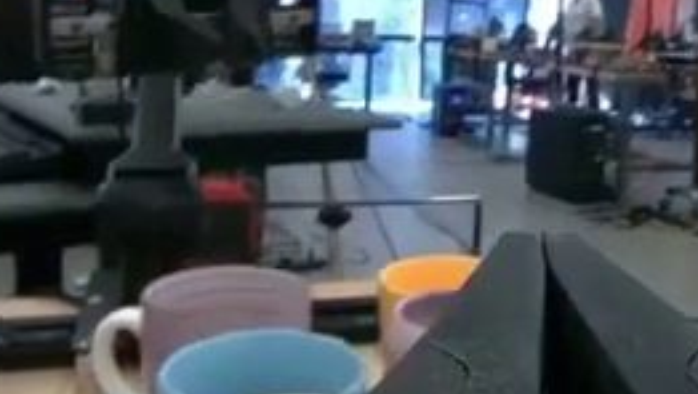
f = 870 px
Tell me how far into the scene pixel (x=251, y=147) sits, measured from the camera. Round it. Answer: 4 ft
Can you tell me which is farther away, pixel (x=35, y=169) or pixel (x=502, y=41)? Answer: pixel (x=502, y=41)
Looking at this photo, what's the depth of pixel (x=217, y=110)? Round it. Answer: 4 ft
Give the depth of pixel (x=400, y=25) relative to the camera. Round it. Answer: 19 ft
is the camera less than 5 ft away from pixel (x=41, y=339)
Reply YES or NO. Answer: YES
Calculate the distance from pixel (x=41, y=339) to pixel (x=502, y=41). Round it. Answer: 16 ft
